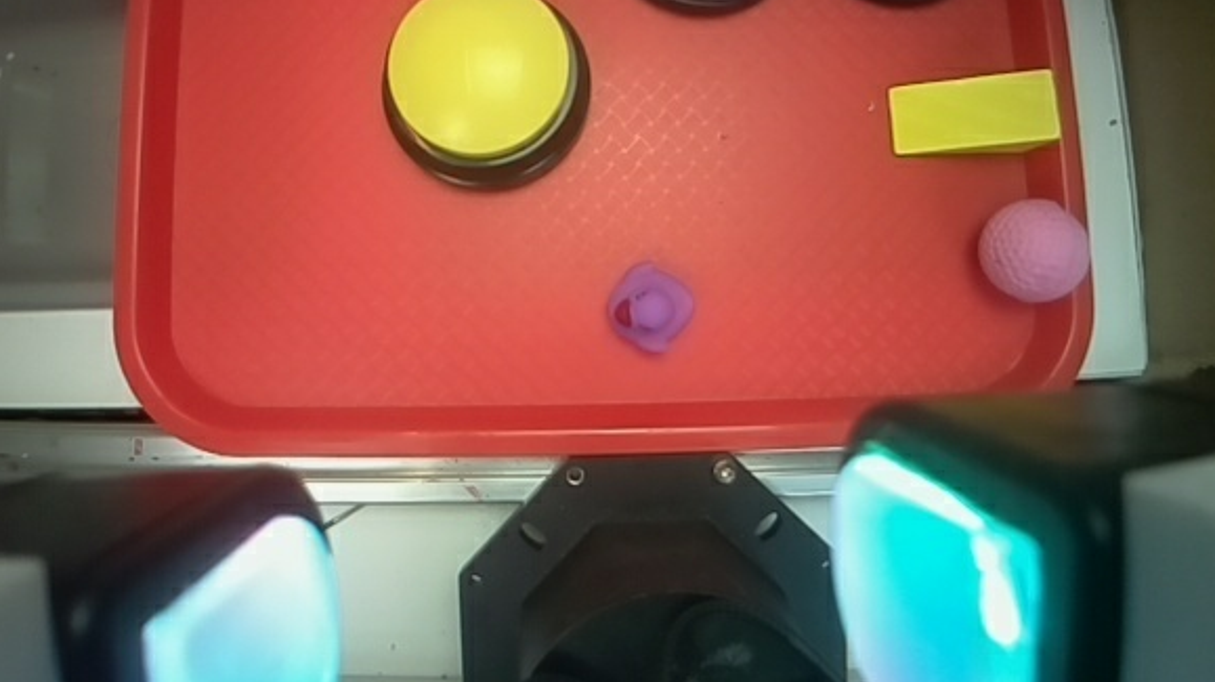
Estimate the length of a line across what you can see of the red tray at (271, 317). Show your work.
Real size ~ 40.5 cm
Edges: (124, 115), (1075, 104)
Size in pixels = sqrt((1075 - 124)**2 + (115 - 104)**2) = 951 px
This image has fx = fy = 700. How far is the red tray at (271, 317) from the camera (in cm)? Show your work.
Distance = focal length * real size / size in pixels = 700 * 40.5 / 951 = 29.8 cm
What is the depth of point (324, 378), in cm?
28.7
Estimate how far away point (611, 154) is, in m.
0.29
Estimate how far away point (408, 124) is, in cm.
26.4
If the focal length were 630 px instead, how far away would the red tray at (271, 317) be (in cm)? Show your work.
Distance = focal length * real size / size in pixels = 630 * 40.5 / 951 = 26.8 cm
